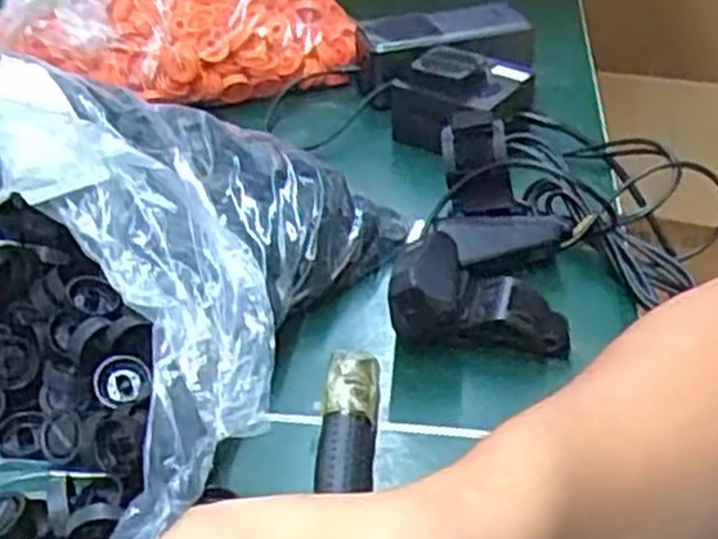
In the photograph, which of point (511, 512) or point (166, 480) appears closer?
point (511, 512)

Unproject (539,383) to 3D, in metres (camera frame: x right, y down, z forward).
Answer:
(0.090, 0.057, 0.446)

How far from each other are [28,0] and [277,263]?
0.39 m

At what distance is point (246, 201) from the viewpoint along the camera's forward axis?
1.543 feet

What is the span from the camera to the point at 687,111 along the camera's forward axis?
4.057 ft

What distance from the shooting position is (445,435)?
16.47 inches

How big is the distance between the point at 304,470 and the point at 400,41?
347mm

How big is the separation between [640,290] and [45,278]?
0.31 m

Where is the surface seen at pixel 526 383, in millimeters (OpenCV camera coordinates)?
(84, 57, 446)

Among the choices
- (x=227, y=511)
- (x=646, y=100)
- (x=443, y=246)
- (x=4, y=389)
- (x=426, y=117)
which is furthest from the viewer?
(x=646, y=100)

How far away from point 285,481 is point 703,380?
0.19 meters

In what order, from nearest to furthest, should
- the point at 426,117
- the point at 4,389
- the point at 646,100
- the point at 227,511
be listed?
the point at 227,511 → the point at 4,389 → the point at 426,117 → the point at 646,100

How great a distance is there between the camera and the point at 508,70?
616 millimetres

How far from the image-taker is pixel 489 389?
443mm

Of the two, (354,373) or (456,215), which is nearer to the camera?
(354,373)

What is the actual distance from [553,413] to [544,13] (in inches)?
25.76

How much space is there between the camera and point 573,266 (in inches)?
20.66

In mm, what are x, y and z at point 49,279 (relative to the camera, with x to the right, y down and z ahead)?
(-158, 5, 450)

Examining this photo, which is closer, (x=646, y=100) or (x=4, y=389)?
(x=4, y=389)

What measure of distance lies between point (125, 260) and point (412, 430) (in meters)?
0.16

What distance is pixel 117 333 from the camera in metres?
0.42

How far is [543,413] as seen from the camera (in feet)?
1.04

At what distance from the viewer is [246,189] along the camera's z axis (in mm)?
478
